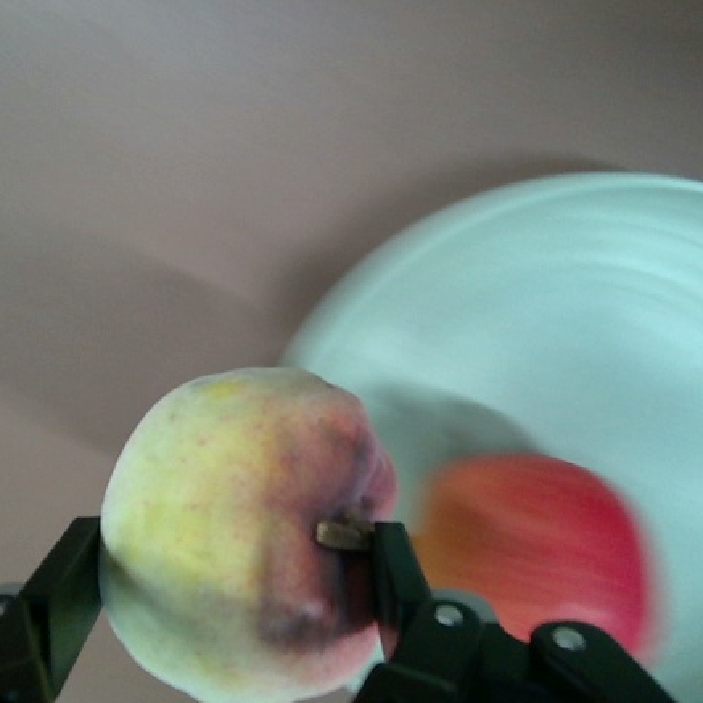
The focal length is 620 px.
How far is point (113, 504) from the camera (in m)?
0.141
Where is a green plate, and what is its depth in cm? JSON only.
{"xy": [634, 301], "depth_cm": 22.2}
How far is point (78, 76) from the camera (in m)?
0.221
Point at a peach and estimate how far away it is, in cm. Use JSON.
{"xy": [240, 534], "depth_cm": 12.5}
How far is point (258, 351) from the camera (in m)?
0.242
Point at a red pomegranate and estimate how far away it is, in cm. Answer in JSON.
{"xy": [536, 552], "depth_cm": 20.7}
